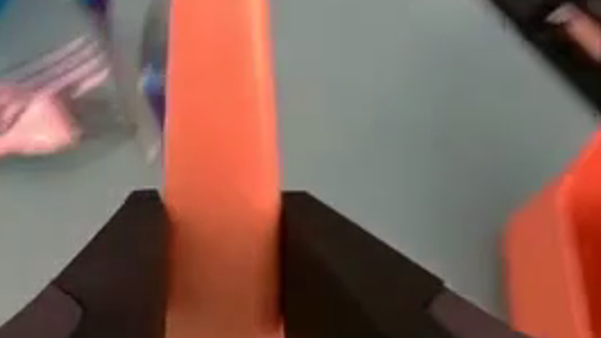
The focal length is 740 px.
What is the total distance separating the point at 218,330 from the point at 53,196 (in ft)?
0.682

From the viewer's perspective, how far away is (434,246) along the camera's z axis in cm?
39.7

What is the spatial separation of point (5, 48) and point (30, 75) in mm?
18

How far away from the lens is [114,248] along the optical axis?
0.083m

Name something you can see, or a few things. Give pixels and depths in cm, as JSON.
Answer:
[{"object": "gold-handled fork", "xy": [212, 87], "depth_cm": 9.4}]

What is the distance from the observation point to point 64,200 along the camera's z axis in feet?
0.931

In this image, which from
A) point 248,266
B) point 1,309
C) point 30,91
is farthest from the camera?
point 30,91

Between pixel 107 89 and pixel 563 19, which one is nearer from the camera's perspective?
pixel 107 89

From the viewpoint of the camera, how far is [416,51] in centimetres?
49.5

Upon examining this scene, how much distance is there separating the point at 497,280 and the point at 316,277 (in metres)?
0.342

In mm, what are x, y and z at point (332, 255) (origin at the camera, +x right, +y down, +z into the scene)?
(3, 9, 86)

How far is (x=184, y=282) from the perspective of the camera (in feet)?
0.308

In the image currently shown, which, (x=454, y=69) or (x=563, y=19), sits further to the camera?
(x=563, y=19)

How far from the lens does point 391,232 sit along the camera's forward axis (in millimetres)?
385

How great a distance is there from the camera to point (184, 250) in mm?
94

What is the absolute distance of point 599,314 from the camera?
1.419ft

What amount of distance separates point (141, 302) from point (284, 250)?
0.029 meters

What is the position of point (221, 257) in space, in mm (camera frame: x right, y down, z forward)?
(-10, 11, 95)
